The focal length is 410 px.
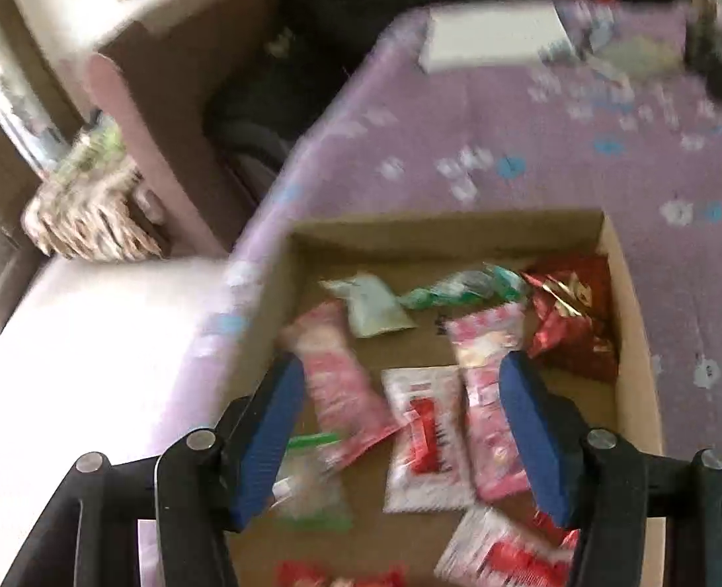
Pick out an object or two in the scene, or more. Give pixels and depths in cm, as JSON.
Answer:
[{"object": "box", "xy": [635, 348], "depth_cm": 15.5}]

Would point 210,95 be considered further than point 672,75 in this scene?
Yes

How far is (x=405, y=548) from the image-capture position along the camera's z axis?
0.549 feet

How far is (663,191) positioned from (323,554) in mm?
327

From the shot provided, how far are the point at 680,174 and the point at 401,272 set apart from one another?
23.8 cm

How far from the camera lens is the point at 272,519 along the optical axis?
19.4 centimetres

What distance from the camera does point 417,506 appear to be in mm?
170

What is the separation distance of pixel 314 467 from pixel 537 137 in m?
0.30

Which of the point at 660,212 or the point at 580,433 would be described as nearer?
the point at 580,433

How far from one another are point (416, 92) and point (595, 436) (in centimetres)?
41.5

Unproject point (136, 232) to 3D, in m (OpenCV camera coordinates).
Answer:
(-0.900, -0.220, 1.440)

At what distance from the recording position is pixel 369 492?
190mm

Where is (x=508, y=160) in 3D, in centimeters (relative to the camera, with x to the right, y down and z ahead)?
(11.7, -10.6, 30.0)

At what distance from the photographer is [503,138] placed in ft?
1.04

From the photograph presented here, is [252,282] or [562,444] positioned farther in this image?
[252,282]

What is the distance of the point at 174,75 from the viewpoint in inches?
40.46

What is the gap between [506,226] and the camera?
0.23 metres

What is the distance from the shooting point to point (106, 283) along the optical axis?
168.7cm
